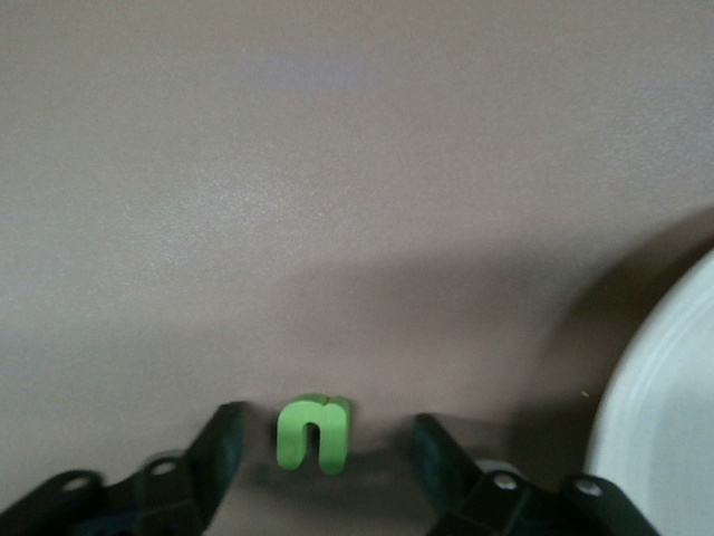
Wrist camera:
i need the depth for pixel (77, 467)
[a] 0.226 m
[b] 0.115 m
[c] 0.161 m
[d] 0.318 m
[c]

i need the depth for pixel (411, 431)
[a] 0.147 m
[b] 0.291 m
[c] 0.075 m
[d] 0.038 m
[a]

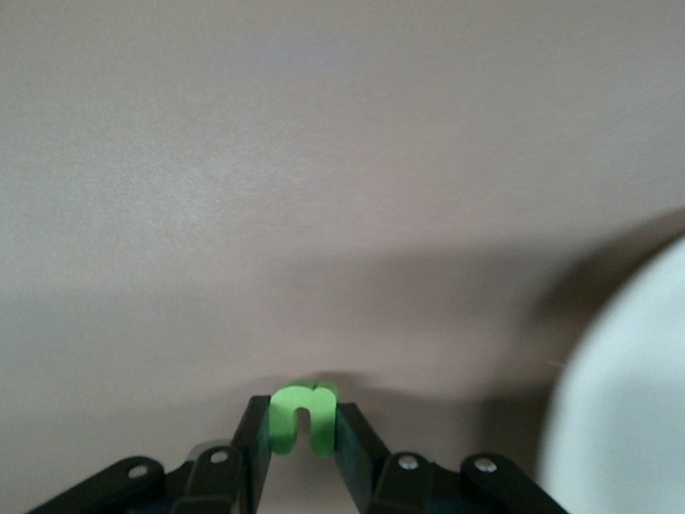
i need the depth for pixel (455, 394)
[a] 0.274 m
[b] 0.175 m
[b]

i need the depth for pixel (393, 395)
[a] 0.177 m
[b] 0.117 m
[a]

